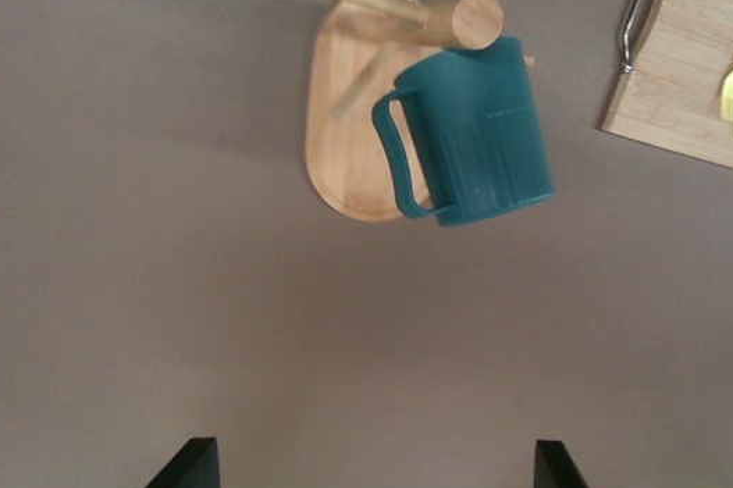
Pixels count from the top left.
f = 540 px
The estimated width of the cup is 0.09m.
